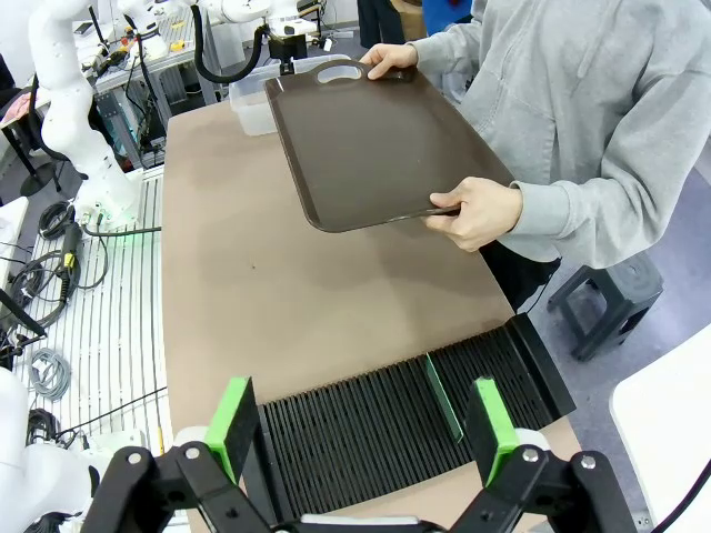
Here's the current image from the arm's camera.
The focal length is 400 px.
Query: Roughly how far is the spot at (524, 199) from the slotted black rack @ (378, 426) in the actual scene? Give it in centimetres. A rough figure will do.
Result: 36 cm
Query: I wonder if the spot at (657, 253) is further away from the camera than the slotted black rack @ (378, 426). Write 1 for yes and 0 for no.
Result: 1
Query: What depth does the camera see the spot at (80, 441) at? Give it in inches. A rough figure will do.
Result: 25 in
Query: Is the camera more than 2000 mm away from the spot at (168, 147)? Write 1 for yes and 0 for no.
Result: 0
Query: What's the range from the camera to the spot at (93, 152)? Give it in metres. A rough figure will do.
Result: 0.83 m
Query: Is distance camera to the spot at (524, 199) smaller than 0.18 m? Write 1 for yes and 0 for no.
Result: 0
